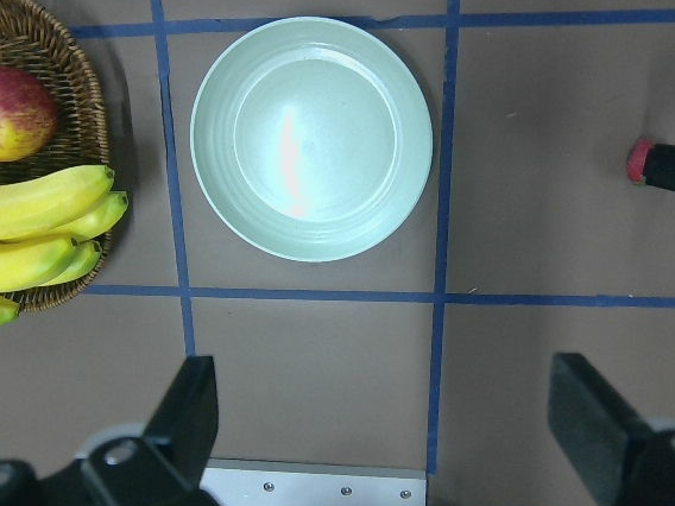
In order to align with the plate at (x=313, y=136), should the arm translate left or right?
left
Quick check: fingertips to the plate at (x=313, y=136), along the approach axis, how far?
12.8 in
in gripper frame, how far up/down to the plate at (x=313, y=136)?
up by 2.0 in
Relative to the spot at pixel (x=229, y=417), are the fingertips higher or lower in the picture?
higher
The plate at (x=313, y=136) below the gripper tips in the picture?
no
